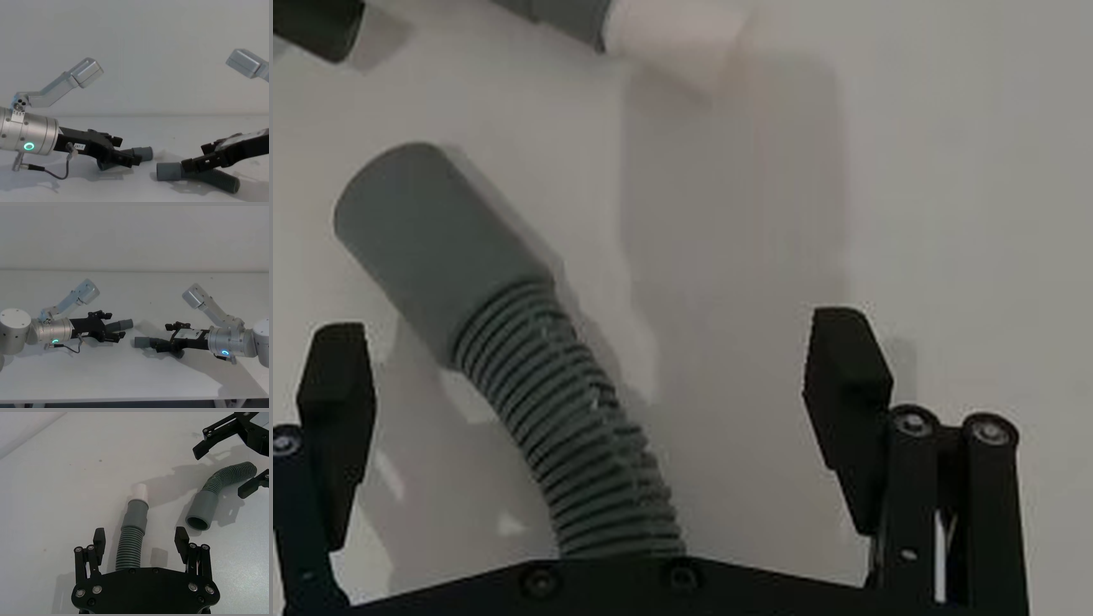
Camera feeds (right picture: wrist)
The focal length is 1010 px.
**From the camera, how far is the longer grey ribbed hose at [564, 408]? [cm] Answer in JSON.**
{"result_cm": 16.0}

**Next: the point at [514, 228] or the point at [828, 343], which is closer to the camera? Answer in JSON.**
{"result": "point at [828, 343]"}

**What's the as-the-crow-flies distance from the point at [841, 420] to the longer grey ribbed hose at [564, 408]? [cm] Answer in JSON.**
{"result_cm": 4.3}

